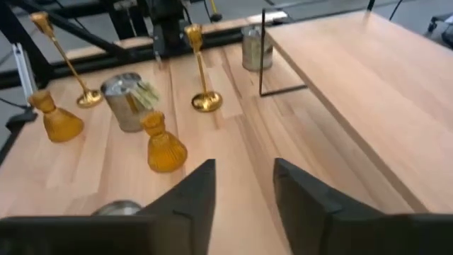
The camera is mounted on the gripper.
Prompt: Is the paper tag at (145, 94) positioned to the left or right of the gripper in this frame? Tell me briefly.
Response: Left for the paper tag at (145, 94).

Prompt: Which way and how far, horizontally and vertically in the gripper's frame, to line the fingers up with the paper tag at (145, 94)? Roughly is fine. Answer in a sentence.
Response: Go 155 mm left and 31 mm down.

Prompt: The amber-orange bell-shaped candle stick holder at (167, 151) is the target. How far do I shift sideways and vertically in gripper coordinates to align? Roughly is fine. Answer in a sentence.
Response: Go 104 mm left and 109 mm down.

